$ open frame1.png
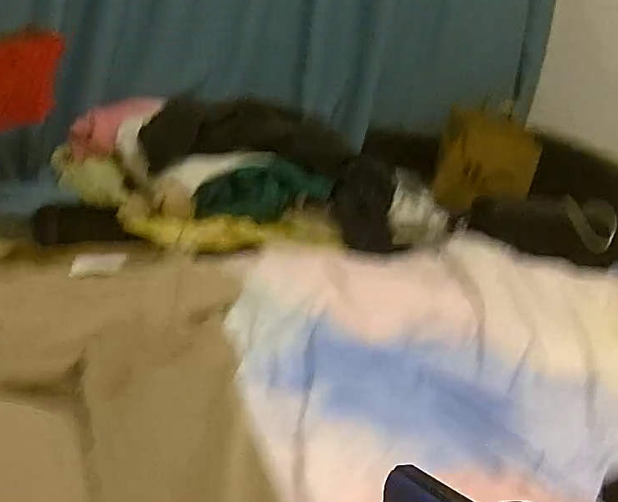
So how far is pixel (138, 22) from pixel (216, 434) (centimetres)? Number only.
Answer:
134.0
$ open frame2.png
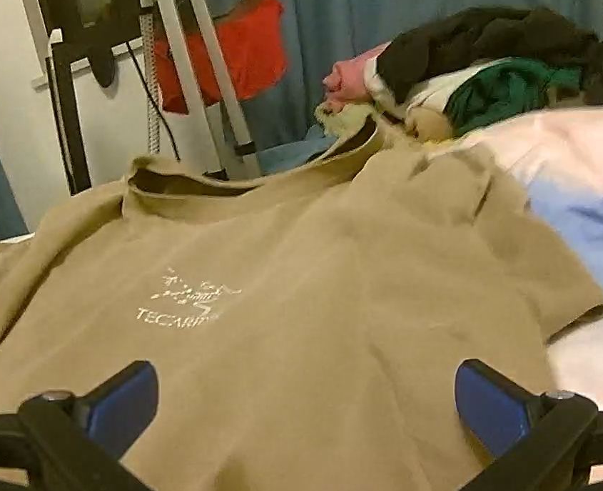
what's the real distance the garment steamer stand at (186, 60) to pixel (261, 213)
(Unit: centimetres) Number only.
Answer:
64.6
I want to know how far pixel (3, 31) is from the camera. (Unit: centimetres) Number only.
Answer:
157.7
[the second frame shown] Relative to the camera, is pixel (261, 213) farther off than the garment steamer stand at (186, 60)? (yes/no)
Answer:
No
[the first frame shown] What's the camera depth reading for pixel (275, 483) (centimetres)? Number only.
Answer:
41.1
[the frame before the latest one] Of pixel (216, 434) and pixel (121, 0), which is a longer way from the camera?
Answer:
pixel (121, 0)
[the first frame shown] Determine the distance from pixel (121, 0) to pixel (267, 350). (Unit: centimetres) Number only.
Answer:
122.2
